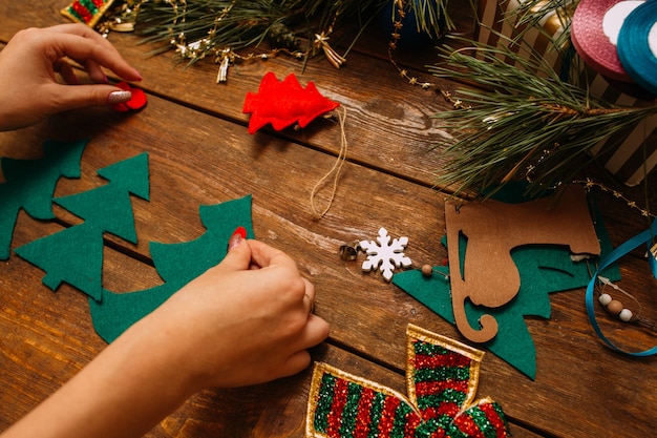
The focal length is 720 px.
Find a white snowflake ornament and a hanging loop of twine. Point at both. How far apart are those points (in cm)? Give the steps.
White snowflake ornament: at (385, 254), depth ≈ 57.7 cm
Hanging loop of twine: at (333, 169), depth ≈ 62.2 cm
Gap in the image plane ≈ 8.3 cm
Depth gap = 62.2 - 57.7 = 4.5 cm
Straight-line distance = √(gap in the image plane² + depth gap²) = √(8.3² + 4.5²) = 9.4 cm
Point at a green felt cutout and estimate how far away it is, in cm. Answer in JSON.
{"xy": [527, 299], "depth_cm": 55.6}
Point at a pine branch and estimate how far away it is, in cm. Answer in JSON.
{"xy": [521, 123], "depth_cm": 54.7}
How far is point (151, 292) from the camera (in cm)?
57.8
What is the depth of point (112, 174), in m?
0.633
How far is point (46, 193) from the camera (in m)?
0.628
